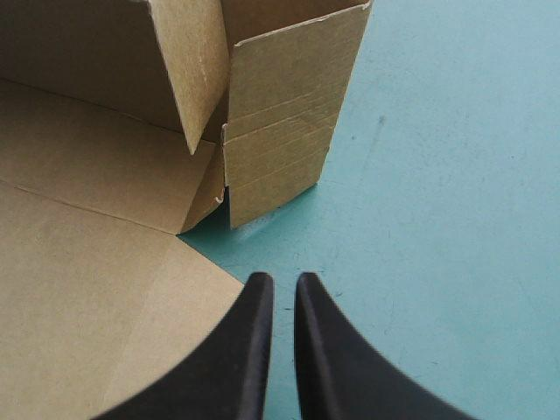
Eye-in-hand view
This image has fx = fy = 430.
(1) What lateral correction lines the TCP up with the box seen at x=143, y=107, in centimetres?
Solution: 12.4 cm left
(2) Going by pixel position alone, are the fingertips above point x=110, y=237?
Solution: no
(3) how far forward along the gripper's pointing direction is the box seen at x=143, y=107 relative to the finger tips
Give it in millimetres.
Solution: 288 mm
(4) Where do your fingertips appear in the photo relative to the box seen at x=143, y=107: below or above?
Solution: below
